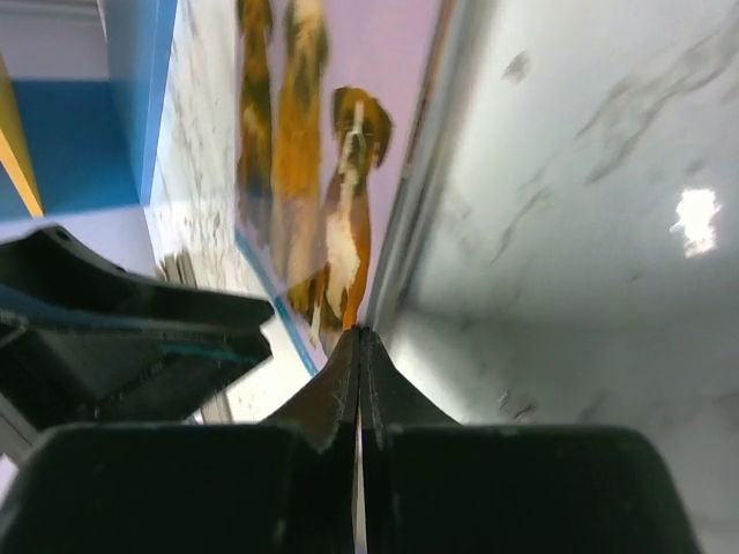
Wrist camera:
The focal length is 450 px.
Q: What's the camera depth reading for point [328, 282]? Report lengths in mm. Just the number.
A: 167
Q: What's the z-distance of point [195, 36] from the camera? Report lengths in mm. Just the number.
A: 292
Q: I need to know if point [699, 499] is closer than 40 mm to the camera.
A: no
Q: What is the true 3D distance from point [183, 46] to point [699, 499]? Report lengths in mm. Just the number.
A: 372
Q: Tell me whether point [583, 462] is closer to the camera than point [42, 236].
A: yes
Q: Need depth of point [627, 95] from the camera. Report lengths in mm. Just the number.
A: 79
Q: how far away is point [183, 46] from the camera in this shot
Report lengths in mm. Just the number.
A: 322
